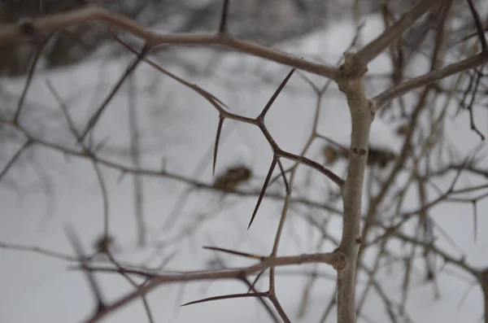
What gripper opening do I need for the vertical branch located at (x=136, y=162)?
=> approximately 0.9 cm
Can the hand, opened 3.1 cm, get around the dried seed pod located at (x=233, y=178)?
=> yes
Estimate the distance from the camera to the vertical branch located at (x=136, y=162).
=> approximately 85.9 cm
